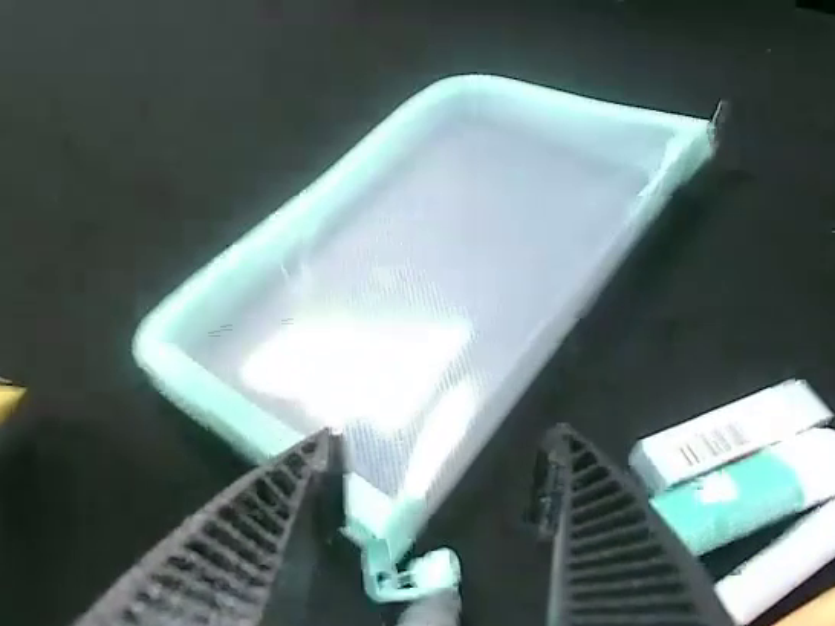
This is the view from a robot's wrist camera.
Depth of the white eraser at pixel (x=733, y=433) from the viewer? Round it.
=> Approximately 9 in
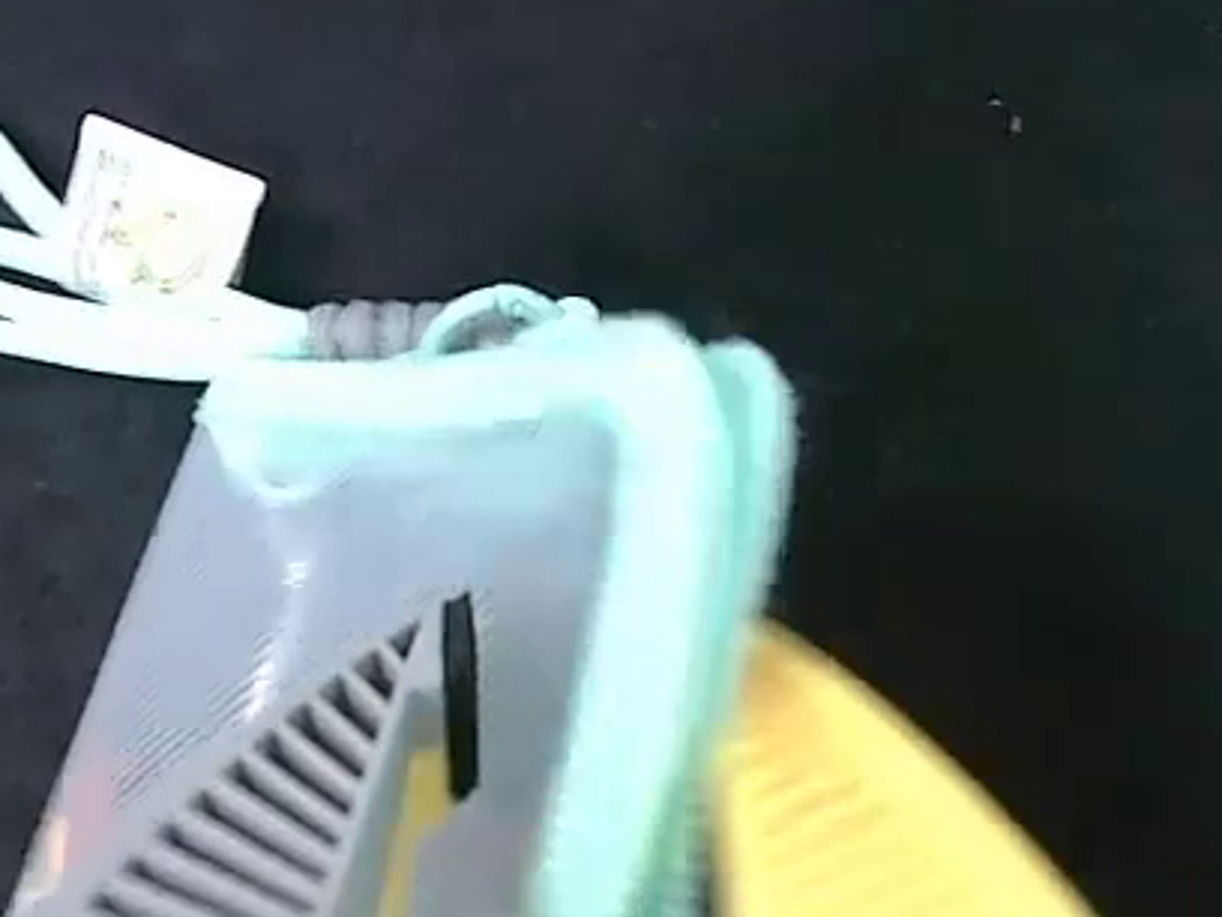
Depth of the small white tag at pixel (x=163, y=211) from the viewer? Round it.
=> Approximately 9 in
